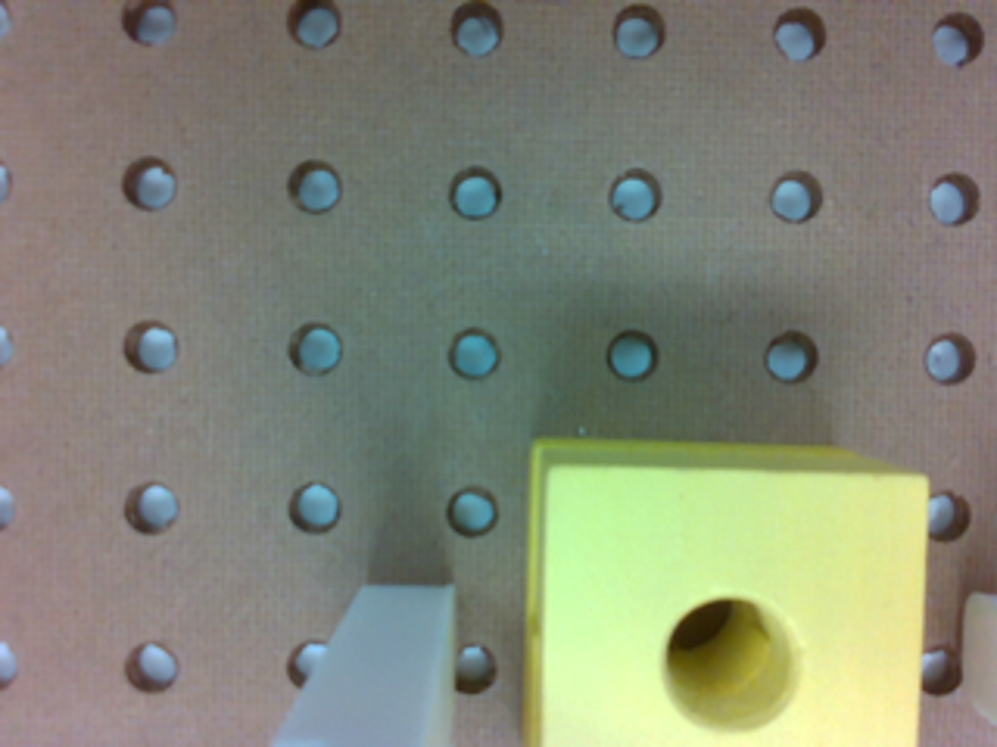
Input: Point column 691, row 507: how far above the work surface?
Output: roughly 3.0 cm
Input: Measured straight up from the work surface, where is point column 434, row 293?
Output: roughly 0.0 cm
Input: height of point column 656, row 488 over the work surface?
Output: roughly 3.0 cm
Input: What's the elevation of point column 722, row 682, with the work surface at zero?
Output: roughly 1.9 cm
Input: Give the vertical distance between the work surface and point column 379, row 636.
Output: roughly 2.3 cm
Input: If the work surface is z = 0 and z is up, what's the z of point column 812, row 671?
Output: roughly 3.1 cm
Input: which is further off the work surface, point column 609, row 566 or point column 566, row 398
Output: point column 609, row 566
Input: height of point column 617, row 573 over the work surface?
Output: roughly 3.0 cm
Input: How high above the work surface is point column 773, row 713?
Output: roughly 3.0 cm
